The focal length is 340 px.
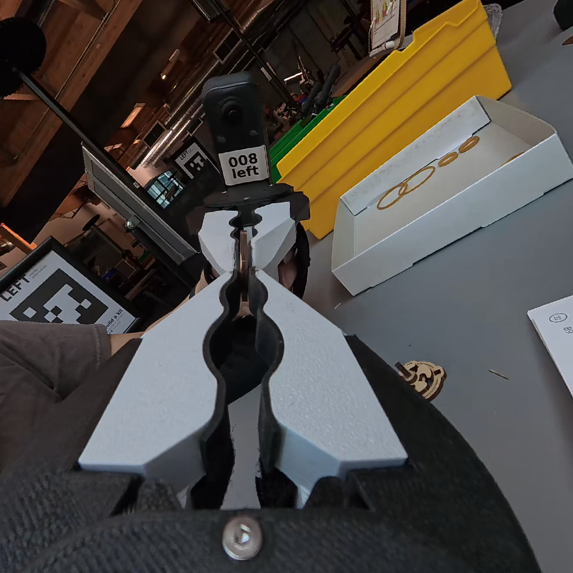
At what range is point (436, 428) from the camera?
7.3cm

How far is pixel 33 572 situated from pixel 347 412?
5.9 centimetres

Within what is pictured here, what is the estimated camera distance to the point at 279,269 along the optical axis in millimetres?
249

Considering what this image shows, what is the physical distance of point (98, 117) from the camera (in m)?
4.682

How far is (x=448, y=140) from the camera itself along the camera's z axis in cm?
40.4

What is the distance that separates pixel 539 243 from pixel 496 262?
23 millimetres

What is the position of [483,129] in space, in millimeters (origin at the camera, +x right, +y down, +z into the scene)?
(200, -161, 388)

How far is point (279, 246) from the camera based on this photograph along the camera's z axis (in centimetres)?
19.2

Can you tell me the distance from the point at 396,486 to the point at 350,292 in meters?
0.260

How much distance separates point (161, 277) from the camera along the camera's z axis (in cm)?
400.2

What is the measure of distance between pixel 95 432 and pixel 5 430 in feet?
1.104

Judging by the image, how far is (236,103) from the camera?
0.253 metres

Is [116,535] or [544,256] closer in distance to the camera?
[116,535]

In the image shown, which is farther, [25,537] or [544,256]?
[544,256]

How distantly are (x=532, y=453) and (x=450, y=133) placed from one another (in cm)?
35.3

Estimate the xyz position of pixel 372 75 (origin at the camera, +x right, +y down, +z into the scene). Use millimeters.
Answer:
(129, -328, 568)

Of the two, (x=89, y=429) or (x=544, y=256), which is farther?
(x=544, y=256)

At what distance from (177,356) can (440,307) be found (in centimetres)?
19.9

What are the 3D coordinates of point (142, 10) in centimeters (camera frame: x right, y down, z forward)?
(-180.5, -337.1, 414.1)

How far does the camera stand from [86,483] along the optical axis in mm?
55

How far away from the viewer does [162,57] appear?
14.883ft
